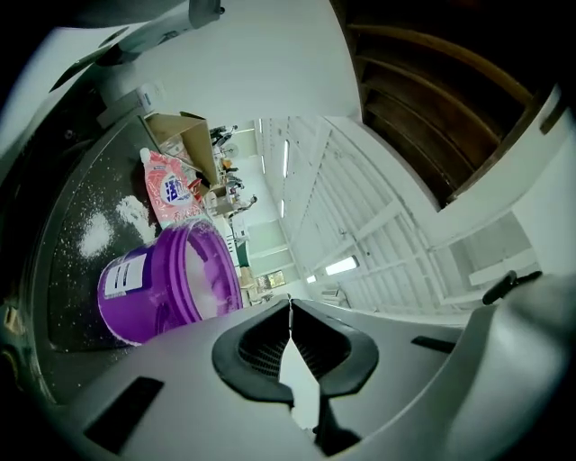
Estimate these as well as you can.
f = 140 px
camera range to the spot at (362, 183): 68.5 inches
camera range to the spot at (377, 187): 59.6 inches
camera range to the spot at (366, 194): 68.1 inches
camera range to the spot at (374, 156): 45.8 inches
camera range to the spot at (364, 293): 89.6 inches
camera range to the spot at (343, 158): 75.4 inches
